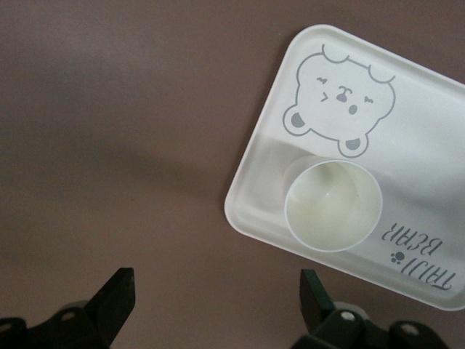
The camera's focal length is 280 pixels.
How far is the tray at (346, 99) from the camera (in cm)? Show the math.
True size ~ 22.4 cm
Opposite edges: (339, 269), (416, 65)
Size in pixels = sqrt((416 - 339)**2 + (269 - 65)**2) = 218 px
Depth = focal length * true size / size in pixels = 280 * 22.4 / 218 = 28.8 cm
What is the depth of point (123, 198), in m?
0.313
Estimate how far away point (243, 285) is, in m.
0.334
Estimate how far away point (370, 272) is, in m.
0.321
